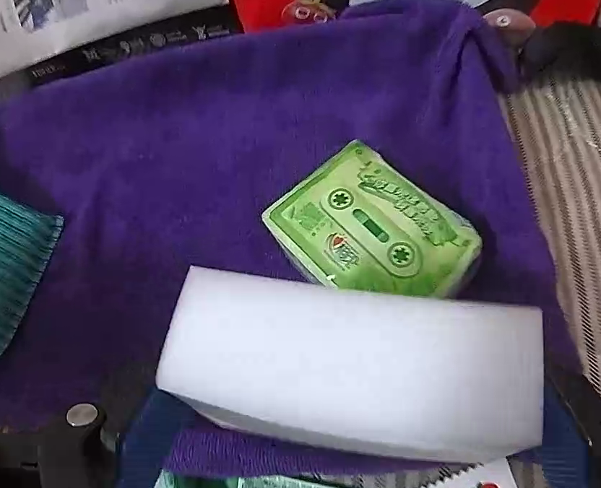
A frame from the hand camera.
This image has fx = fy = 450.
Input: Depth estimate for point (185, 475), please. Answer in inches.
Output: about 6.0 inches
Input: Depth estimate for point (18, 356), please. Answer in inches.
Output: about 7.9 inches
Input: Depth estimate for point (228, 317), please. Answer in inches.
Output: about 3.8 inches
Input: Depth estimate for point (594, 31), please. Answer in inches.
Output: about 7.9 inches
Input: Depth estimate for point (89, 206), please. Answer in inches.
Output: about 9.4 inches
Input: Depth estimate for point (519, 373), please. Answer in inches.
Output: about 3.1 inches
